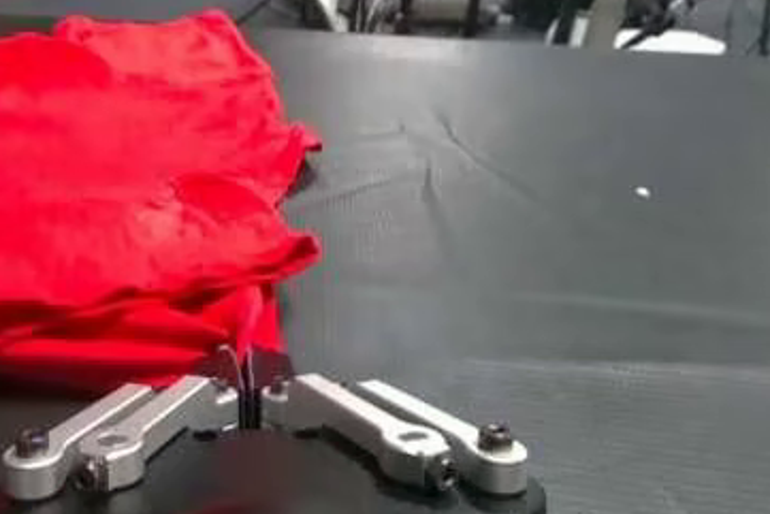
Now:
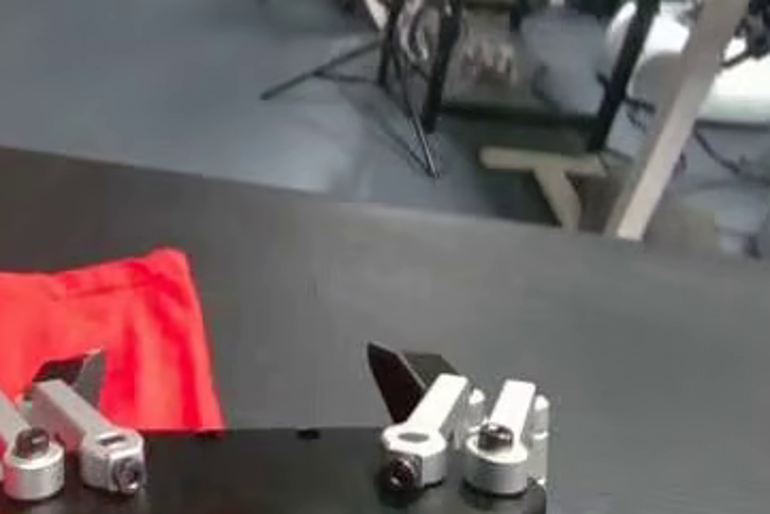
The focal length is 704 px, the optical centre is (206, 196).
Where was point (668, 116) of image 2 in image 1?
hidden
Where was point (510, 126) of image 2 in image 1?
hidden
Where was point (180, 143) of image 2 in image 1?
hidden
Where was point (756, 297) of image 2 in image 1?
[533, 53]
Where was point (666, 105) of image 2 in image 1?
hidden
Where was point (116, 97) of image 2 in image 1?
hidden
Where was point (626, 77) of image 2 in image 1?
hidden
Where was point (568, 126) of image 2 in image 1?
hidden
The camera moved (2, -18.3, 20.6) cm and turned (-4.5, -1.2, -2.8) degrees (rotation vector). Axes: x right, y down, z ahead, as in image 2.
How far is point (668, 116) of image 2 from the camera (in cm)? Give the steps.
In image 1: hidden, so can't triangulate
Depth by eye ≈ 128.8 cm
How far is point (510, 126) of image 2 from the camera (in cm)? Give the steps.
In image 1: hidden, so can't triangulate
Depth by eye ≈ 211.4 cm
